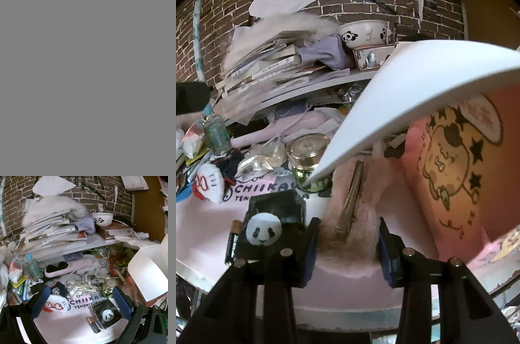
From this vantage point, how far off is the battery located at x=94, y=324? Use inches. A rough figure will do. 6
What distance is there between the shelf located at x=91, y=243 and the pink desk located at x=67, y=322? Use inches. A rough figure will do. 11
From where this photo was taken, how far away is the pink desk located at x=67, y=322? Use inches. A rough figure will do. 6
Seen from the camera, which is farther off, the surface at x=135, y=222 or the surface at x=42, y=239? surface at x=135, y=222
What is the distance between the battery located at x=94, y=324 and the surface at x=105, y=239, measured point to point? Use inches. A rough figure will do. 12
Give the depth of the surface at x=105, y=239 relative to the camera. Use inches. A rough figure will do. 13
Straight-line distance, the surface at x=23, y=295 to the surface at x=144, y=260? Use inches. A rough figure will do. 15
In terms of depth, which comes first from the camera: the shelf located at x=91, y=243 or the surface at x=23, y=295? surface at x=23, y=295
